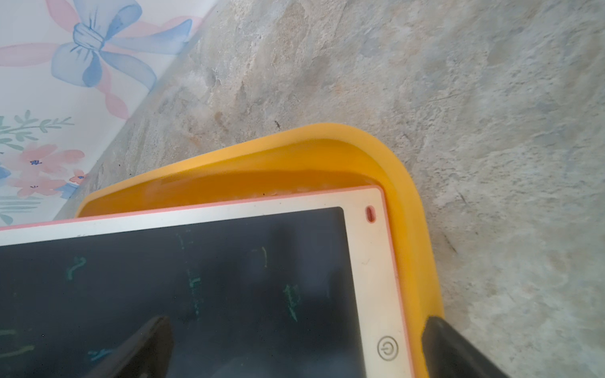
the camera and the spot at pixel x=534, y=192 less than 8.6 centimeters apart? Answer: Nope
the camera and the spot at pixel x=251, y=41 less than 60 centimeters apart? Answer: Yep
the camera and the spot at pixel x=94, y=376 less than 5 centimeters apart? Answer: Nope
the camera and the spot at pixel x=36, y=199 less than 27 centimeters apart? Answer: Nope
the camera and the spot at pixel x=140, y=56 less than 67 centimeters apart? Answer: Yep
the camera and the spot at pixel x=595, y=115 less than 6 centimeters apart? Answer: Nope
